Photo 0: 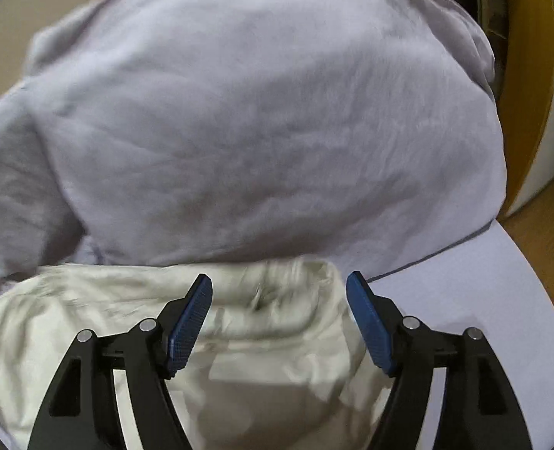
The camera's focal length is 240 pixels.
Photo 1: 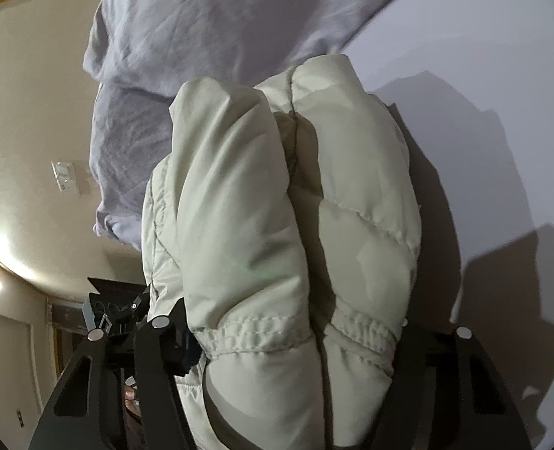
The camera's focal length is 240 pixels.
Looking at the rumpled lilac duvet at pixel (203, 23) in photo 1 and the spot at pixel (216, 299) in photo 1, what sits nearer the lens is the spot at pixel (216, 299) in photo 1.
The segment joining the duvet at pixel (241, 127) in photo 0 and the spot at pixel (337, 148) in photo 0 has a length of 65 millimetres.
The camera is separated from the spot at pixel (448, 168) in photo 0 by 174 millimetres.
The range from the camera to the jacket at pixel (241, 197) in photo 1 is 66 millimetres.
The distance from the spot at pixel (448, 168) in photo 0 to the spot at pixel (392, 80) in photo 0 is 107 millimetres.
